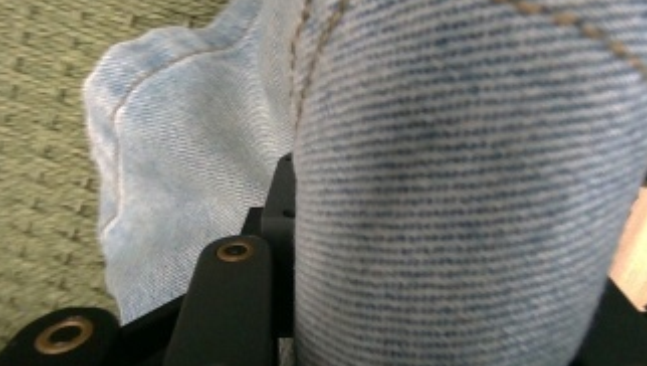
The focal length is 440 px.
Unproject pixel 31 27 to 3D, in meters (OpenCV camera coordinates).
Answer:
(-0.128, -0.068, 0.196)

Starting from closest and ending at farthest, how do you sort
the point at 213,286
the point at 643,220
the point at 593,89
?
the point at 593,89 < the point at 213,286 < the point at 643,220

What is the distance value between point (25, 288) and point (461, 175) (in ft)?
0.75

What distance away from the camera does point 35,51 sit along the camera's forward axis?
19.7cm

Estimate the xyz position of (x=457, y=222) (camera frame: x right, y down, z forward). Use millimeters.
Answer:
(17, 5, 53)

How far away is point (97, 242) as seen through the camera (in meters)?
0.20

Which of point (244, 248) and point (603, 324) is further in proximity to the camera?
point (244, 248)

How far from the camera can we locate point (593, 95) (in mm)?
49

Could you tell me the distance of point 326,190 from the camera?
2.43 inches

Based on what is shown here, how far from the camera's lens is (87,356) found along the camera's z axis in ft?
0.20

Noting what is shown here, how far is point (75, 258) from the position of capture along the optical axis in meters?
0.21

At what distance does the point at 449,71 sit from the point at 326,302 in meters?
0.04

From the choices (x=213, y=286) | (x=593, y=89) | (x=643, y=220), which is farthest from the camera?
(x=643, y=220)

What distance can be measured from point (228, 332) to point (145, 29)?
0.545 feet

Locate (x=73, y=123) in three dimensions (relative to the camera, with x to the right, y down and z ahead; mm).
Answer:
(-112, -26, 199)

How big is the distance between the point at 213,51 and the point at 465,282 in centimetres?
16.4

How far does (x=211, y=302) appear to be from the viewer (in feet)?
0.23

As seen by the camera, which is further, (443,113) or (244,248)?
(244,248)

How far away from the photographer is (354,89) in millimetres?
56

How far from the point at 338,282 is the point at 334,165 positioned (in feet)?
0.05

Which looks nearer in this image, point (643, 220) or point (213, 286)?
point (213, 286)

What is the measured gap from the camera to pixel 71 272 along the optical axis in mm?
207
